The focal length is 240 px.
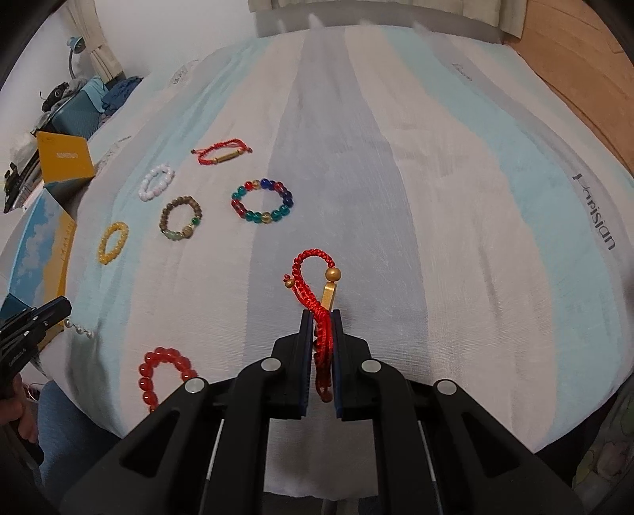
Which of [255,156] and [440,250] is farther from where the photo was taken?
[255,156]

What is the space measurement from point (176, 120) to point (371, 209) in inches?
20.25

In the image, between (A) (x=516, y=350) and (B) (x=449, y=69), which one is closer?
(A) (x=516, y=350)

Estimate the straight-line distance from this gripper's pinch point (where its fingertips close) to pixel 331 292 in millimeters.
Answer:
18

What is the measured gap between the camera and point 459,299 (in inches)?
7.03

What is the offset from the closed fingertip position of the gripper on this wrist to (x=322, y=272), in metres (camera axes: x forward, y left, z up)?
(0.073, 0.002, 0.025)

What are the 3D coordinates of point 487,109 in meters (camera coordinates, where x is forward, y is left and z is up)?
(0.338, -0.327, 0.296)

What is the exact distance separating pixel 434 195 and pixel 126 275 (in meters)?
0.361

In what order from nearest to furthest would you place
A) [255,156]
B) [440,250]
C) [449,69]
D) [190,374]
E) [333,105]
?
[190,374]
[440,250]
[255,156]
[333,105]
[449,69]

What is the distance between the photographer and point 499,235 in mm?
201

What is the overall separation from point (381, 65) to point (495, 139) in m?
0.384

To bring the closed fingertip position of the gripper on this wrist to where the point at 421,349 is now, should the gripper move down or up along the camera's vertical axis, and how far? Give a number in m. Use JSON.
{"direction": "down", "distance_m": 0.033}

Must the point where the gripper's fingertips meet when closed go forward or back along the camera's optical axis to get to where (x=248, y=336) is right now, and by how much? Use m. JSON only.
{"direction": "forward", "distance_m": 0.051}

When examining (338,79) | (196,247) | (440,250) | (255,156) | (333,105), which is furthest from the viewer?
(338,79)

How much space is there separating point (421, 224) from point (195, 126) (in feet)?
1.448

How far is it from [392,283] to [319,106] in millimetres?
325

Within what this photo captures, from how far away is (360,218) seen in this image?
0.224m

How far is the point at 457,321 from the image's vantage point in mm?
171

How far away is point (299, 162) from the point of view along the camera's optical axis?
27.1 centimetres

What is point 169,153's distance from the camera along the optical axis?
13.26 inches

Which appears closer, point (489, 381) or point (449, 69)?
point (489, 381)

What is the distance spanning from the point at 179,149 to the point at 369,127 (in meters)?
0.315

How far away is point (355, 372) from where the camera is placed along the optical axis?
0.073 metres

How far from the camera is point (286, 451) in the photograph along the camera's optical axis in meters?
0.136

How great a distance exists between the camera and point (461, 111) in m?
0.330

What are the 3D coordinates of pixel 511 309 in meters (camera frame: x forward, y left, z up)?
(0.166, -0.167, -0.046)

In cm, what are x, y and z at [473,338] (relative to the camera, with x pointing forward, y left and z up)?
(16.2, -12.0, -6.5)
